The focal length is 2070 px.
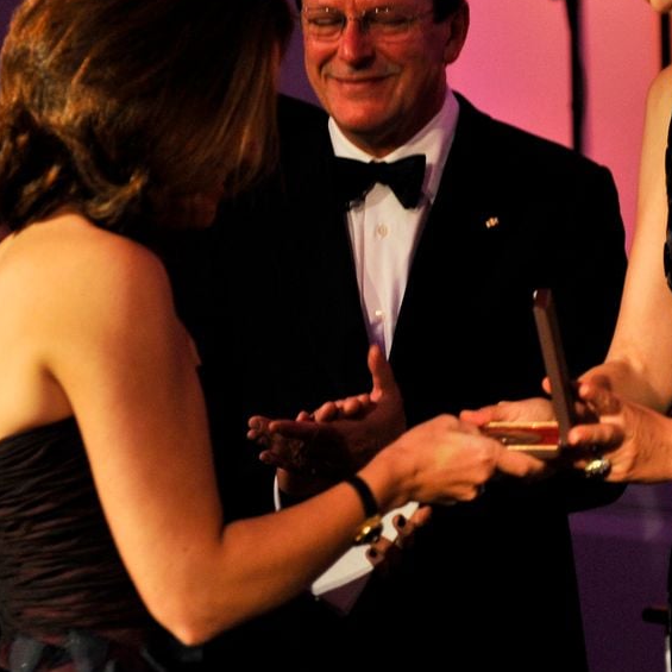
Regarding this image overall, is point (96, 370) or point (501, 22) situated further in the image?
point (501, 22)

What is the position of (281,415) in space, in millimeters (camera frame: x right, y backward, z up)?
(-74, -2817, -108)

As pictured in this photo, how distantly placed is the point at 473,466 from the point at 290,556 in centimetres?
26

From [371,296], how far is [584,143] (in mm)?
2011

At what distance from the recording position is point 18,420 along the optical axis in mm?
1980

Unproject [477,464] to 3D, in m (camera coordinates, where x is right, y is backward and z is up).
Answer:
(0.15, -2.14, -0.13)

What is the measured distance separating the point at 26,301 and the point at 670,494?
106 inches

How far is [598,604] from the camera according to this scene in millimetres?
4537

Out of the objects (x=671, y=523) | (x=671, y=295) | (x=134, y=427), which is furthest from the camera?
(x=671, y=523)

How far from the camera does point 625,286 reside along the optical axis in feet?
8.50

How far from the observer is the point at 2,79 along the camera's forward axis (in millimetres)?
2054

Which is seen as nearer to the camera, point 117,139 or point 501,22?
point 117,139

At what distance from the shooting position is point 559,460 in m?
2.20

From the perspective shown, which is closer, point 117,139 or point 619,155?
point 117,139

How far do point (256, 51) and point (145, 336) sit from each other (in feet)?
1.05

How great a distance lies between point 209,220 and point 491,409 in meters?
0.43

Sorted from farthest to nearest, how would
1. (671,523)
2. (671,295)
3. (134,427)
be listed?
(671,523), (671,295), (134,427)

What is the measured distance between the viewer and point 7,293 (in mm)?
1983

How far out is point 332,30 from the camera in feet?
9.25

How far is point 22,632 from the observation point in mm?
2072

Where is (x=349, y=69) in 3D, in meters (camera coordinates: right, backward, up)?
(0.02, -2.81, 0.36)

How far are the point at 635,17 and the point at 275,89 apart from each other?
3.14 metres

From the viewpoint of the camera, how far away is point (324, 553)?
2009 mm
